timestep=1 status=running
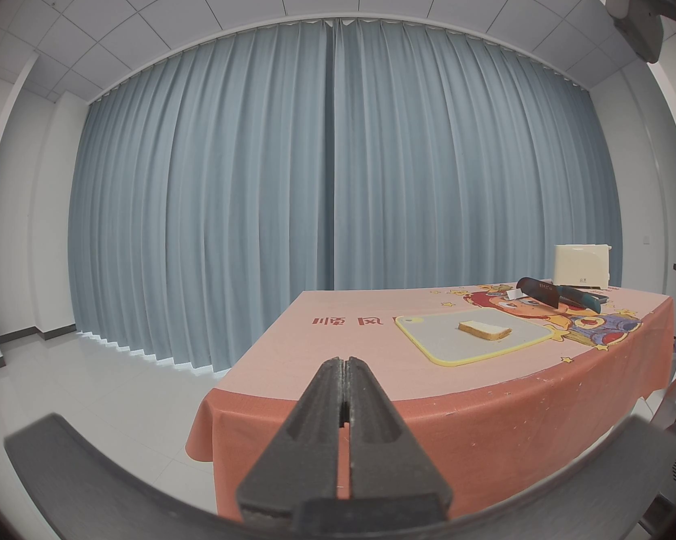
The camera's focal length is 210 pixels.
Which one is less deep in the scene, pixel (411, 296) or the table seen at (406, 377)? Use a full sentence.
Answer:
Looking at pixel (411, 296) and the table seen at (406, 377), what sits nearer the lens is the table seen at (406, 377).
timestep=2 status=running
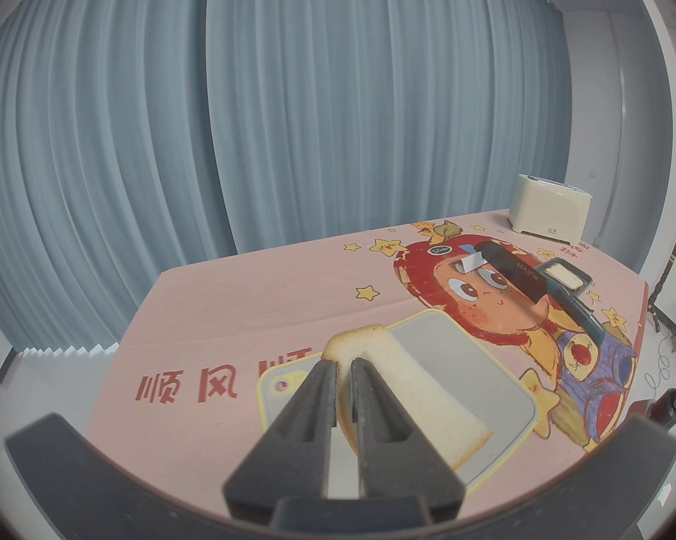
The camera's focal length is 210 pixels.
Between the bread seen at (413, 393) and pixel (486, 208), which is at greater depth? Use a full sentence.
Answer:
Between pixel (486, 208) and the bread seen at (413, 393), the one that lies farther from the camera is pixel (486, 208).
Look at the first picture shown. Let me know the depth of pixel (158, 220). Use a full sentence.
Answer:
The distance between the lens and pixel (158, 220) is 4.1 feet.
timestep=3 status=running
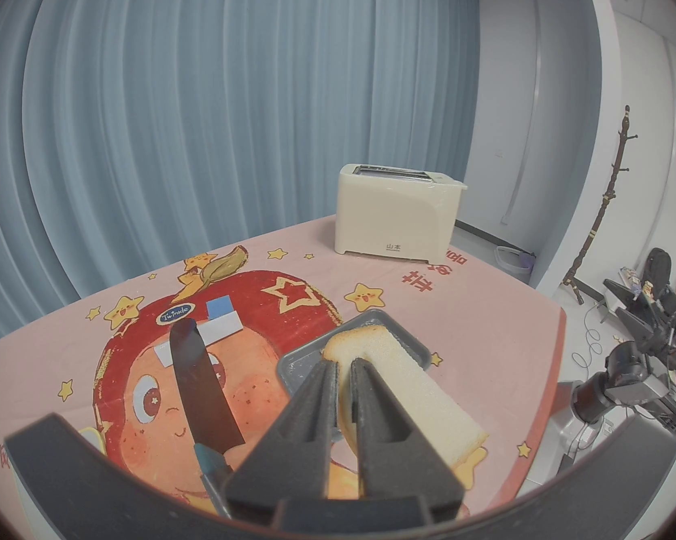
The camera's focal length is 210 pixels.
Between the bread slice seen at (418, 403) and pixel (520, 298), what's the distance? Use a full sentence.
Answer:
A string stretched from the bread slice seen at (418, 403) to pixel (520, 298) would measure 1.3 feet.
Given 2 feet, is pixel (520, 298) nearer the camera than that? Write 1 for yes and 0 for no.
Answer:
1
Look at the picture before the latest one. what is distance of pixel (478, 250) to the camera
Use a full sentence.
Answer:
Pixel (478, 250) appears at a camera distance of 1.2 feet.
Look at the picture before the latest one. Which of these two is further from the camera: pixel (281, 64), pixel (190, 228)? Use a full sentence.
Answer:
Between pixel (281, 64) and pixel (190, 228), the object deeper in the scene is pixel (190, 228).
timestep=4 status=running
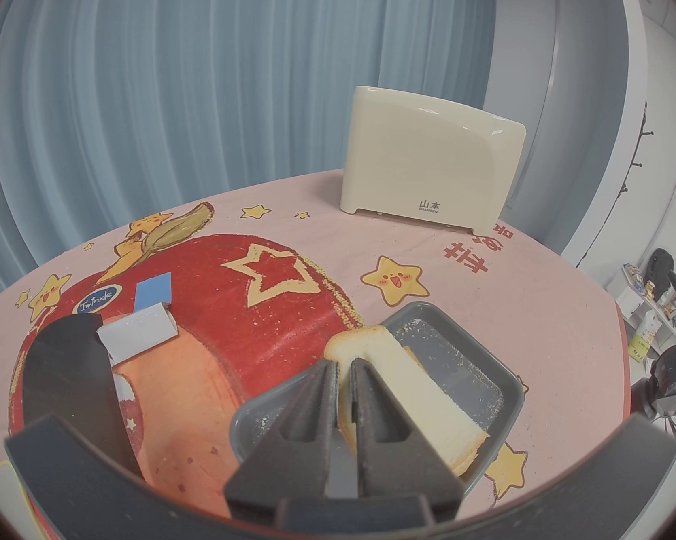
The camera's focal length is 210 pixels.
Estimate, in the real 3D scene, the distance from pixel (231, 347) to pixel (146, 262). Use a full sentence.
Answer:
distance from pixel (231, 347) to pixel (146, 262) is roughly 0.5 feet
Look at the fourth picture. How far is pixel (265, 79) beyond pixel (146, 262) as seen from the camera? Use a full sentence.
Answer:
The distance from the camera to pixel (265, 79) minus the distance to pixel (146, 262) comes out to 1.2 feet.
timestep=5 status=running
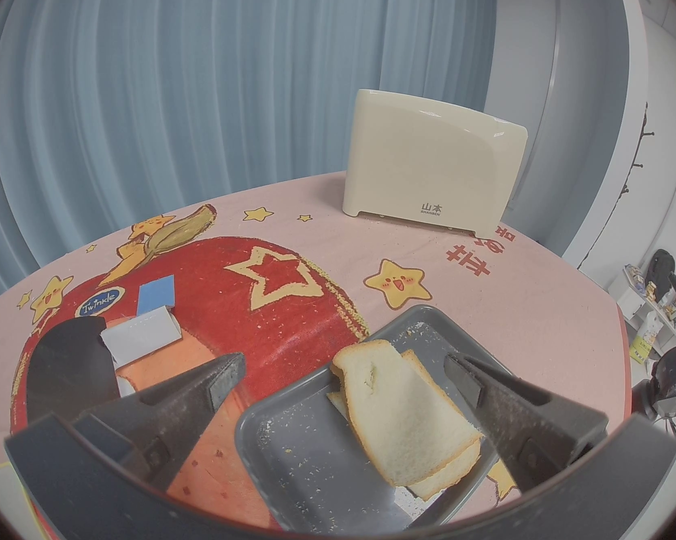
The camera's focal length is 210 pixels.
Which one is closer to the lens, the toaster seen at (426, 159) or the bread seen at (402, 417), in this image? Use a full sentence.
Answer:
Looking at the toaster seen at (426, 159) and the bread seen at (402, 417), what sits nearer the lens is the bread.
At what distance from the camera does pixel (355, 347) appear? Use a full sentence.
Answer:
The distance from the camera to pixel (355, 347) is 0.4 feet.
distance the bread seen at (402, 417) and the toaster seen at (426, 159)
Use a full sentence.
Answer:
The distance of the bread seen at (402, 417) from the toaster seen at (426, 159) is about 0.8 feet.
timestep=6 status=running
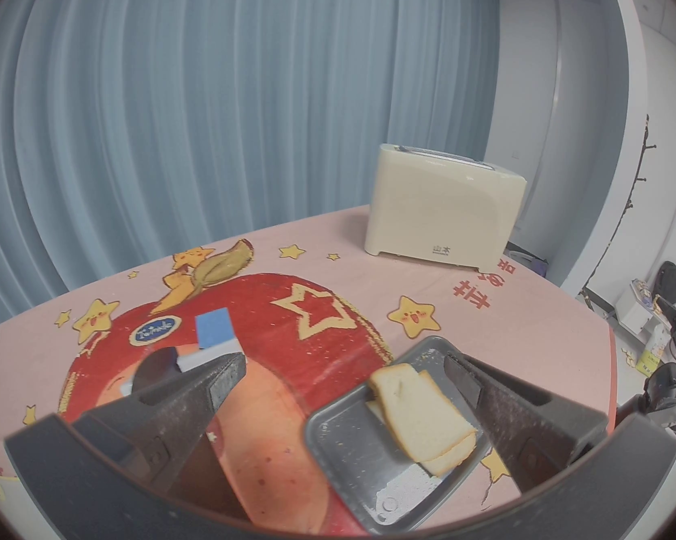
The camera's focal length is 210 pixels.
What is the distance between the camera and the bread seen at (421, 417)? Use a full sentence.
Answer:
Looking through the camera, the bread seen at (421, 417) is about 0.4 feet away.
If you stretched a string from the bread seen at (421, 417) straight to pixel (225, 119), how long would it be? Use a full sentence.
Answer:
distance from the bread seen at (421, 417) to pixel (225, 119) is roughly 2.9 feet
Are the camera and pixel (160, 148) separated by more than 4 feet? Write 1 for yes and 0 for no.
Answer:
0
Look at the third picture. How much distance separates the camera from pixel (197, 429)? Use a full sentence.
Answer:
The picture puts pixel (197, 429) at a depth of 0.4 feet.
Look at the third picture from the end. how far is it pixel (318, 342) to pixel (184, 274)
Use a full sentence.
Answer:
The Euclidean distance from pixel (318, 342) to pixel (184, 274) measures 0.5 feet.
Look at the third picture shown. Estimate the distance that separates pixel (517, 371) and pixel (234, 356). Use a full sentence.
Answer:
The actual distance between pixel (517, 371) and pixel (234, 356) is close to 1.2 feet.
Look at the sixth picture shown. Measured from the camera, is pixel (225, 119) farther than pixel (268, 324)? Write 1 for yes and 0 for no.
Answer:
1
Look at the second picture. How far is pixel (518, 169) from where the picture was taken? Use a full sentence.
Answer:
Seen from the camera, pixel (518, 169) lies at a depth of 4.0 feet.
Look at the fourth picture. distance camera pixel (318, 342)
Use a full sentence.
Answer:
From the lens, pixel (318, 342) is about 0.5 feet away.
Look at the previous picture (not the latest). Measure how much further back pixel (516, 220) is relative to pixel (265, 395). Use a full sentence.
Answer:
The distance from the camera to pixel (516, 220) minus the distance to pixel (265, 395) comes out to 5.6 feet.
